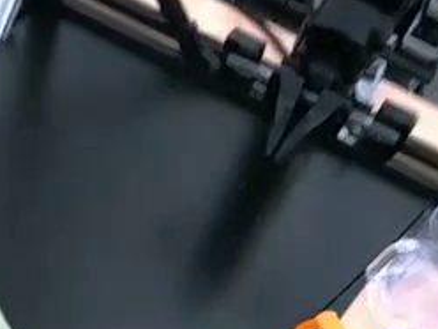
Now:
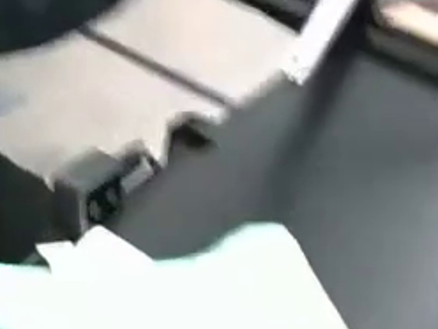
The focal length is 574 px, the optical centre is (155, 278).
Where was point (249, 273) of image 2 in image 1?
out of view
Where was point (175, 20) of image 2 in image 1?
out of view
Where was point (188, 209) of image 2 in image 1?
out of view
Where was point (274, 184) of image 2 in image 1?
out of view
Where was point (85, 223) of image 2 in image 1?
out of view
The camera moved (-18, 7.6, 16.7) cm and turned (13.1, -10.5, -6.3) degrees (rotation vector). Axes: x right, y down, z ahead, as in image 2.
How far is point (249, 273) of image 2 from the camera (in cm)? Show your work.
In image 1: out of view, so can't triangulate
Depth: about 34.8 cm
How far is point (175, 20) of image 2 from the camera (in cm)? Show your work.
In image 1: out of view, so can't triangulate
Depth: about 230.6 cm
